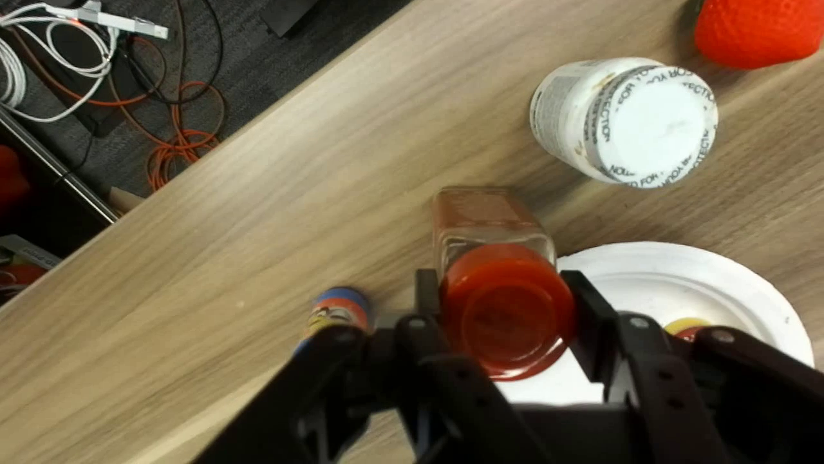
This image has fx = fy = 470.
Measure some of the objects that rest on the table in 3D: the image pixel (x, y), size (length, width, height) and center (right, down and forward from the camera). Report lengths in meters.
white pill bottle: [638, 122], [0.044, 0.040, 0.084], [0.077, -0.048, 0.193] m

